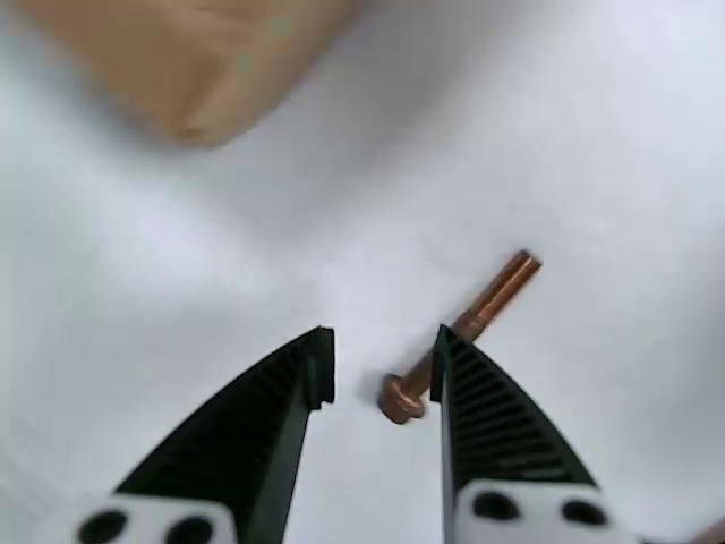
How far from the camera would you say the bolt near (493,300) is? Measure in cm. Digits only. 17.4
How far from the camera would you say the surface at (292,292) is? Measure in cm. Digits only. 18.3
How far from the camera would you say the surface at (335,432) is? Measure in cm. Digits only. 20.4
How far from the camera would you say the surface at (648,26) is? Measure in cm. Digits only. 14.5
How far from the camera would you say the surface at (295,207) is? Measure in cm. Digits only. 17.2
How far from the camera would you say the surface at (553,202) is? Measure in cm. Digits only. 16.6
